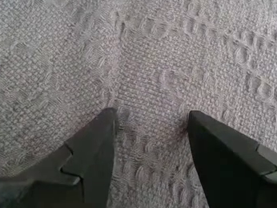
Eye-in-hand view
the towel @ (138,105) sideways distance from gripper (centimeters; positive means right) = -0.7
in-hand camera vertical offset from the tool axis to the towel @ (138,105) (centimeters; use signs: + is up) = +0.6
